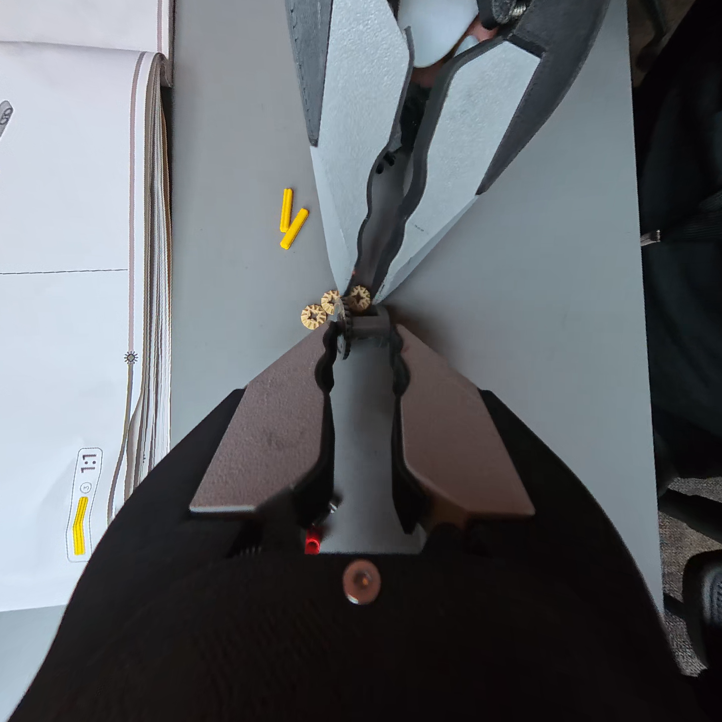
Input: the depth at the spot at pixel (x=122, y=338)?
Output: 151 mm
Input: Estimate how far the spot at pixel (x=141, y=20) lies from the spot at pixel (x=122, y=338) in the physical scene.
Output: 174 mm
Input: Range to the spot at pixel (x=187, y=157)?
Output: 170 mm
